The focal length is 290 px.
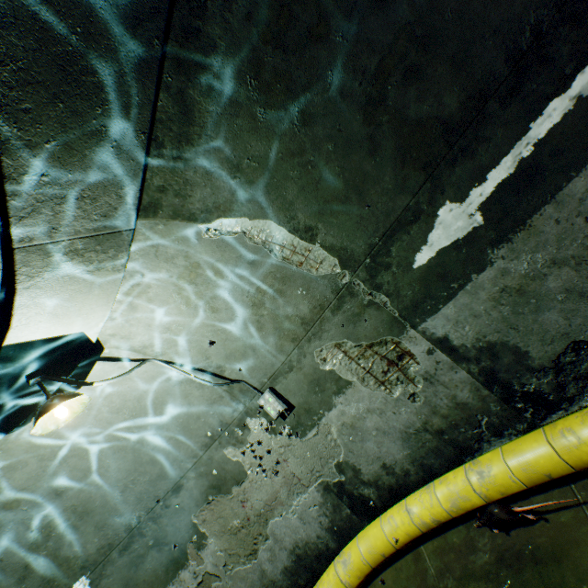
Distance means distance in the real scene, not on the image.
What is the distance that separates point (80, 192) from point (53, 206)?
18 centimetres

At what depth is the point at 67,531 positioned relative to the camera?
394cm

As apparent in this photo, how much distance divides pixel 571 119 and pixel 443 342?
2203mm

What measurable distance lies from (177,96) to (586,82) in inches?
116

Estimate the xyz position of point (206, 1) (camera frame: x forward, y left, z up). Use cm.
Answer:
(180, 54, 179)

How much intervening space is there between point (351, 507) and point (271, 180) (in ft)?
15.1

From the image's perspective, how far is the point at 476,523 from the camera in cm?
312

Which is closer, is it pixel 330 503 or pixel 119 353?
pixel 119 353

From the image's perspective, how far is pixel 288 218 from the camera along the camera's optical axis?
319cm

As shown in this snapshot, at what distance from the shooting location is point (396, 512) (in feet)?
12.5

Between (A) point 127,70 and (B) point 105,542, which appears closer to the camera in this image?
(A) point 127,70

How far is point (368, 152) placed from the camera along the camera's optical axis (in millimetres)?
2752

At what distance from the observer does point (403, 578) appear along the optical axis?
3672 millimetres

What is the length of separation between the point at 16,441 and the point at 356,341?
414 cm

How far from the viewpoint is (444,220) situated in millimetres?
2873

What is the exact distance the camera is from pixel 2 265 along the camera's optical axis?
6.57 ft

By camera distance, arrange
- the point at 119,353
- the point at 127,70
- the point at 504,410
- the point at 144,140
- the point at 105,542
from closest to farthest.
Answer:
1. the point at 127,70
2. the point at 144,140
3. the point at 504,410
4. the point at 119,353
5. the point at 105,542

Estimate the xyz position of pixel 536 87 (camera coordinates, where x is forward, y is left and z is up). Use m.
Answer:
(2.24, -1.84, 1.57)

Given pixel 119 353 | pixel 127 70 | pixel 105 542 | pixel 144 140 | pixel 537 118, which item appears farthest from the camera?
pixel 105 542

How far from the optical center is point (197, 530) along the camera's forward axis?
14.6ft

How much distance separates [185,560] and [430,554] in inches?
134

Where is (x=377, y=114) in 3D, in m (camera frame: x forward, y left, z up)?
(2.56, -0.72, 1.57)

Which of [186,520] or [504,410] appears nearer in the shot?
[504,410]
